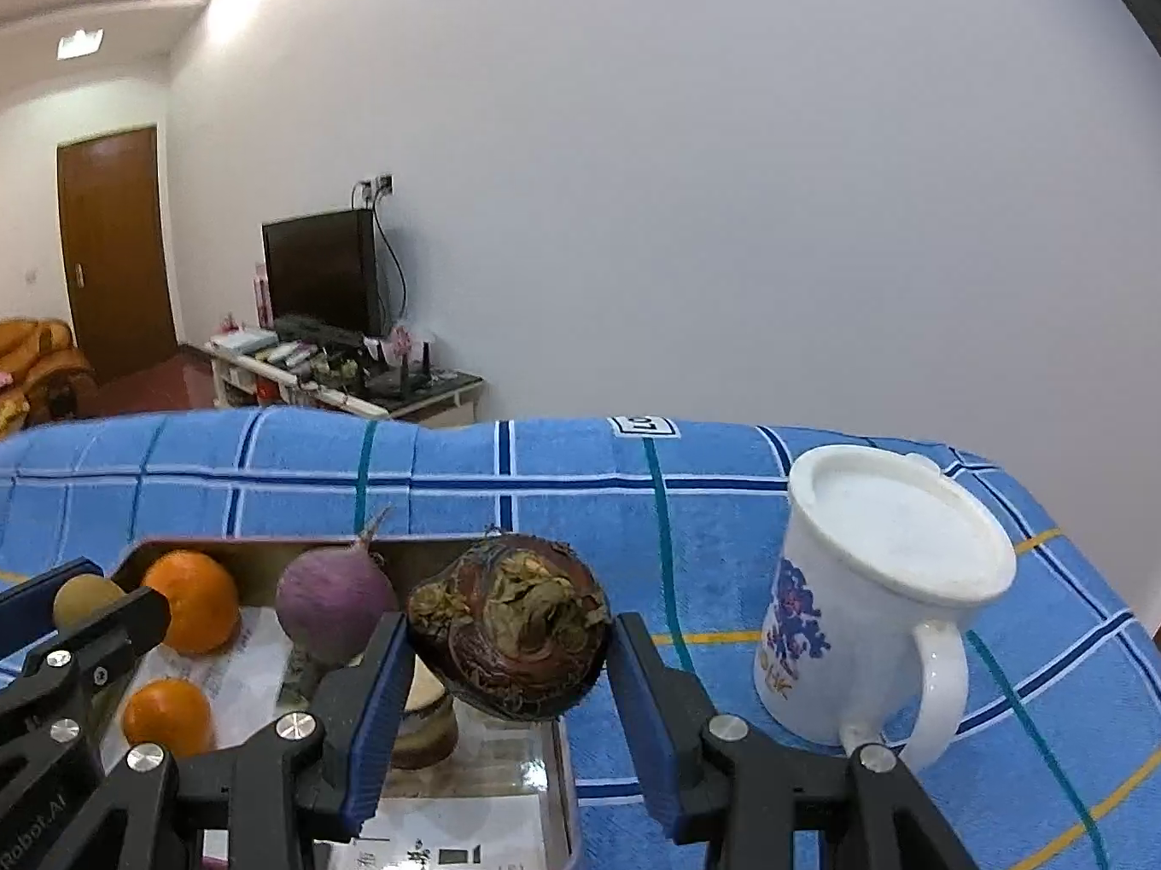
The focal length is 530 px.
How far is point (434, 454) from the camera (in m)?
0.273
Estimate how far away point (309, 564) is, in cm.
19.8
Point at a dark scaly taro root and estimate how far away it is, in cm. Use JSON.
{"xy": [512, 625], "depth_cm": 10.3}
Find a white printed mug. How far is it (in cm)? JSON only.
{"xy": [892, 556], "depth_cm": 13.2}
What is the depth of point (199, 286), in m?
3.044
